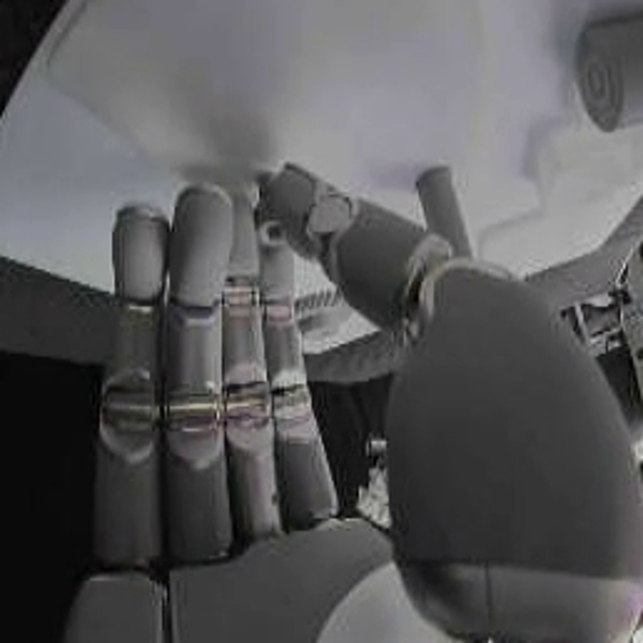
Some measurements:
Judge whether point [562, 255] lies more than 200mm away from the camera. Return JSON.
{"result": true}
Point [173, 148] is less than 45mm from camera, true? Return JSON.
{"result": false}
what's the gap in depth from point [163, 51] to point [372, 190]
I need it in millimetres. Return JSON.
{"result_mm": 78}
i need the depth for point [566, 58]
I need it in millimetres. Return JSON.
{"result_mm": 95}
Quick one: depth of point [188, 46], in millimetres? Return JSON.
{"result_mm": 74}
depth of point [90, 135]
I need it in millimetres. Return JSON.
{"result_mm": 90}
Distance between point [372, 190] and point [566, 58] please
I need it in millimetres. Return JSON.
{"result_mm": 98}
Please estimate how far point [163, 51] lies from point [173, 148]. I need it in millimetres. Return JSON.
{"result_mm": 32}
